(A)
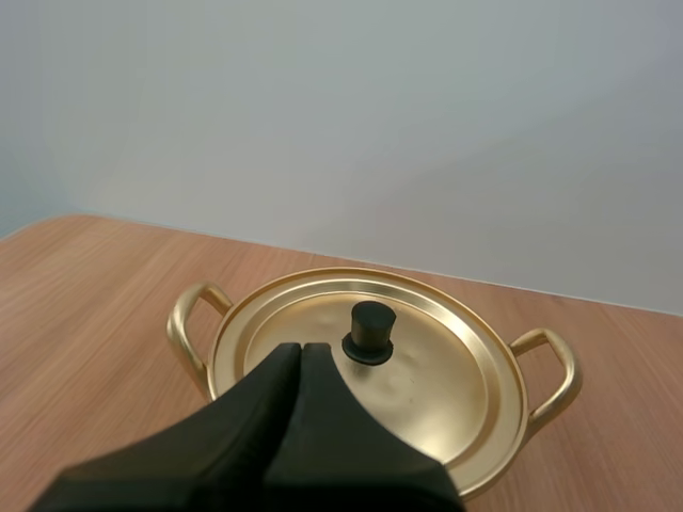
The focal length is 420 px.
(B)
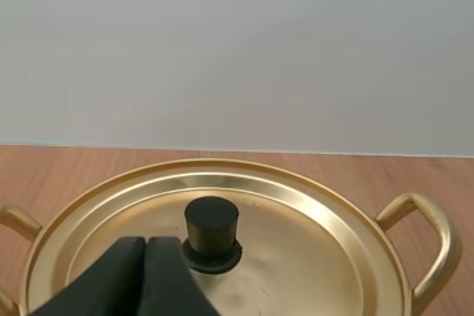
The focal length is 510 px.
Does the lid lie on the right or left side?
Right.

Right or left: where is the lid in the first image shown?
Right.

